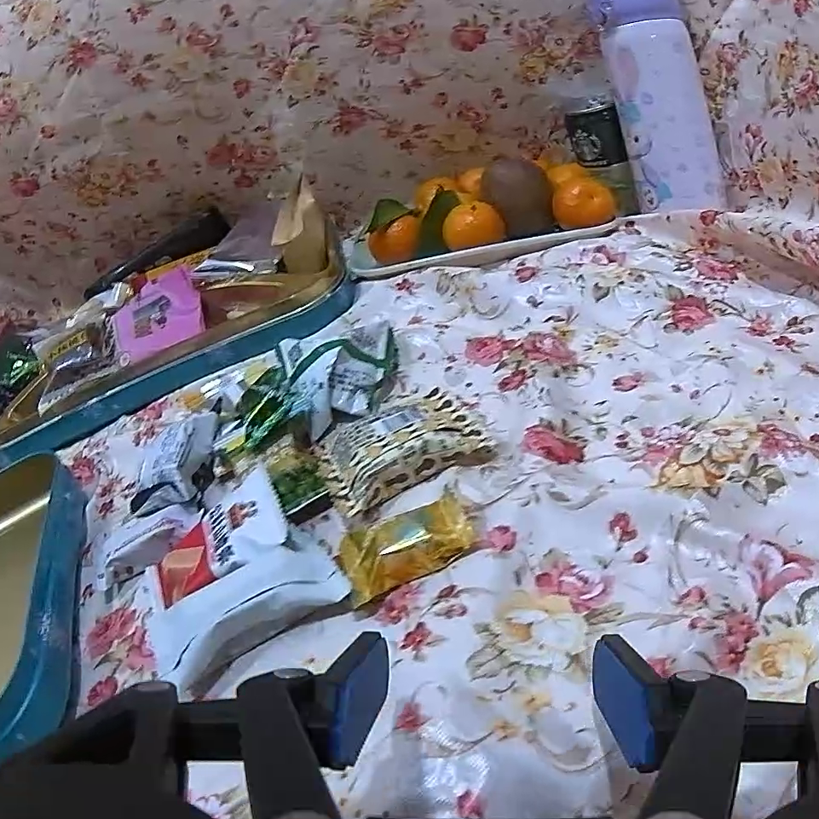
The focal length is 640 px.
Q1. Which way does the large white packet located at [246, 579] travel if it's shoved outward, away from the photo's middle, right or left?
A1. Left.

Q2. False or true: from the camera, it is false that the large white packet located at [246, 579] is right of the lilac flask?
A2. True.

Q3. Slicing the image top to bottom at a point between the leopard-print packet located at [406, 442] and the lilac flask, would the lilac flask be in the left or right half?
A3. Right.

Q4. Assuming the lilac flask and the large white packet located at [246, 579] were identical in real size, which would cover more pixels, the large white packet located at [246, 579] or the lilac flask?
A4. The large white packet.

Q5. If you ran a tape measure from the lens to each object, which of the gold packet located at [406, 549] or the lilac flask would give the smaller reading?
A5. The gold packet.

